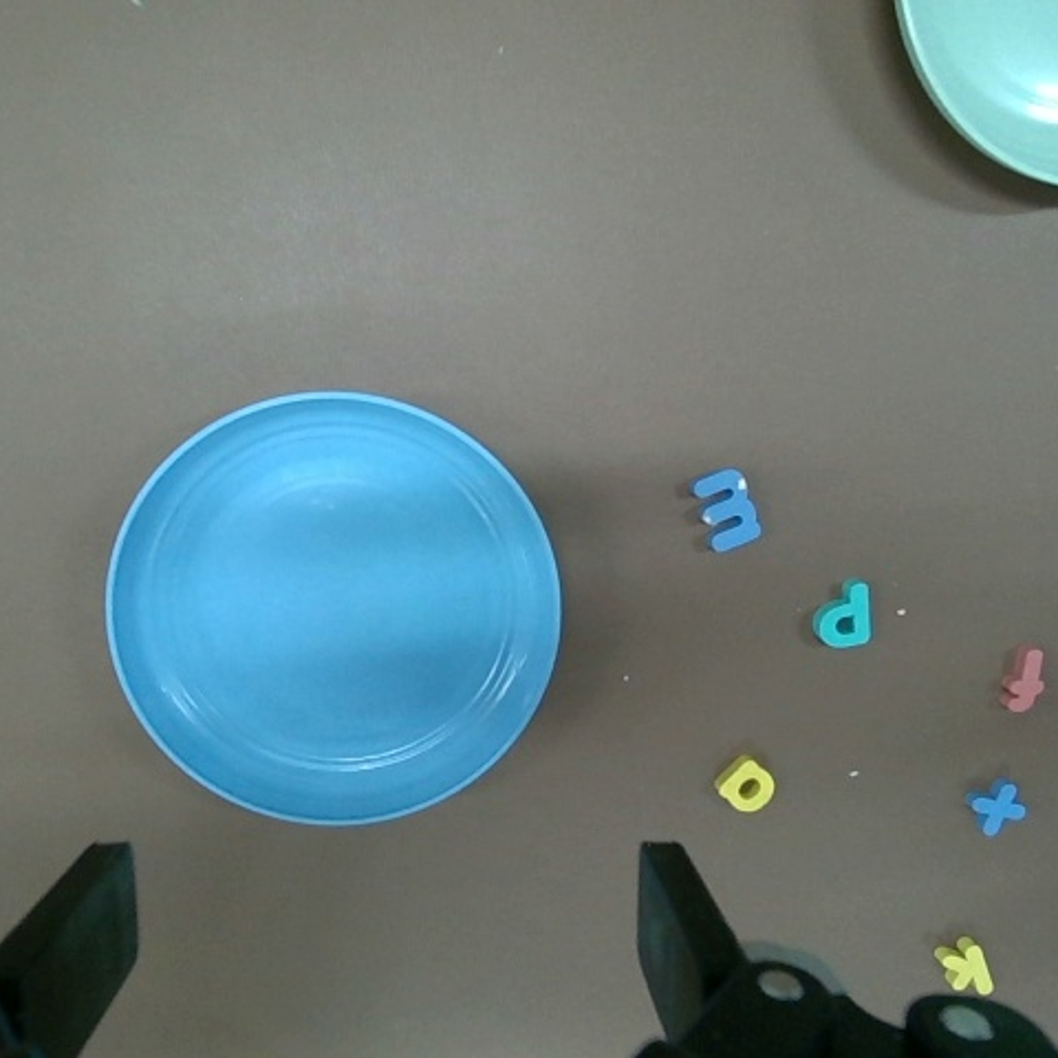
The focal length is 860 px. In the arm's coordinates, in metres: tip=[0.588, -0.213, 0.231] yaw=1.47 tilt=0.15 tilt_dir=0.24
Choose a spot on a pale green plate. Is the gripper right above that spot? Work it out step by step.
Pale green plate: at (1032, 78)
Spot straight below the gripper: (394, 561)
Offset right in the image ≈ 0.280 m
Offset up in the image ≈ 0.201 m
Image right, in the arm's axes = (cos(yaw), sin(yaw)) = (cos(1.47), sin(1.47)) = (0.101, 0.995)
Image up, in the arm's axes = (-sin(yaw), cos(yaw)) = (-0.995, 0.101)
Move = offset right × image right + offset up × image up = 0.280 × (0.101, 0.995) + 0.201 × (-0.995, 0.101) = (-0.172, 0.299) m
New position = tip + move = (0.588, -0.213) + (-0.172, 0.299) = (0.416, 0.086) m
Length of the move = √((-0.172)² + 0.299²) = 0.345 m
Lined up (within 0.02 m)? 0.345 ≥ 0.02, so no
